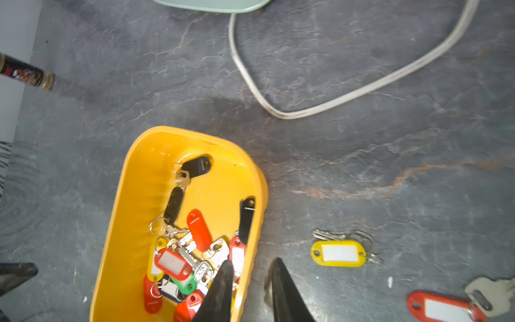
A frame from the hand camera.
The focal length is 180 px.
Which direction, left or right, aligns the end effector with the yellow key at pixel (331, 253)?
right
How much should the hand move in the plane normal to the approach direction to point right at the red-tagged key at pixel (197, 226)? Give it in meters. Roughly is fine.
0.07 meters to the left / 0.08 meters down
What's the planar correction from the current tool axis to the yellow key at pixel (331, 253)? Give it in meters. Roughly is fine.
0.08 meters to the right / 0.07 meters down
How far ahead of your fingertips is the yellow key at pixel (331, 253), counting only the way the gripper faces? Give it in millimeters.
58 millimeters
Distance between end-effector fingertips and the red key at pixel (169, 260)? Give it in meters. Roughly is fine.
0.18 meters
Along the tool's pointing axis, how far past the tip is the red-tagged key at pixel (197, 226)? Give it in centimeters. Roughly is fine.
11 centimeters
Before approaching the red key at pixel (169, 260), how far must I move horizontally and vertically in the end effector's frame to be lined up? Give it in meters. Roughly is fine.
0.11 meters to the left / 0.12 meters down
